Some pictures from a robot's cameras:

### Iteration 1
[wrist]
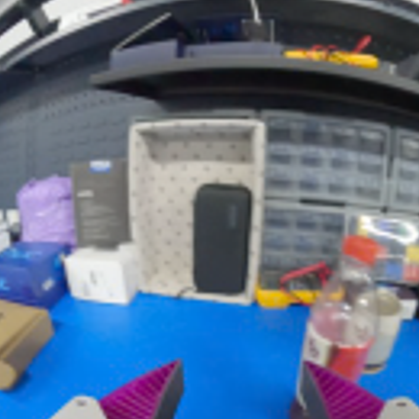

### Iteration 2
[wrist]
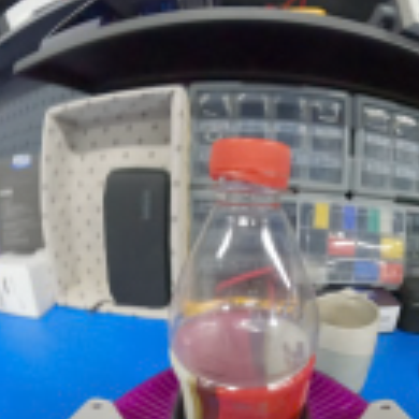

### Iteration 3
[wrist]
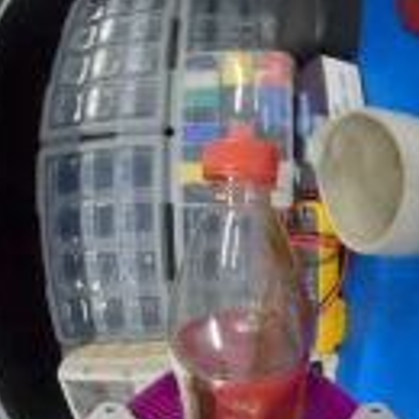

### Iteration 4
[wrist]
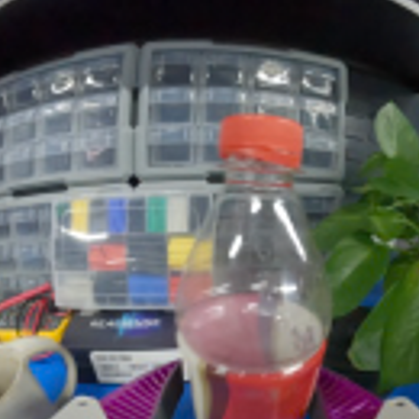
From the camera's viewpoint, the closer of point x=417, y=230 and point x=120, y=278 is point x=417, y=230.
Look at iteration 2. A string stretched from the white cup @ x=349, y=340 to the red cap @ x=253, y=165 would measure 19 cm.
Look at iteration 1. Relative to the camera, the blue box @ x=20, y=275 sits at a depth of 44 cm.
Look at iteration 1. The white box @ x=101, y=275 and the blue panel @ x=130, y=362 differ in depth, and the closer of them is the blue panel.
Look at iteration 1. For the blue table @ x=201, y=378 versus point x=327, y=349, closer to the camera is point x=327, y=349.
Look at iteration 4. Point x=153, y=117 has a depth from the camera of 33 cm.
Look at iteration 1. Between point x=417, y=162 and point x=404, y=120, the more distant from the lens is point x=404, y=120.
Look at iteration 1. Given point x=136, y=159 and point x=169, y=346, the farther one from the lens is point x=136, y=159.
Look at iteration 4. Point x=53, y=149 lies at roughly 33 cm from the camera.
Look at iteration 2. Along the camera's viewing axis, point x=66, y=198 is 48 cm out.
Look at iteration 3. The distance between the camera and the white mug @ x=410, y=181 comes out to 9 cm.
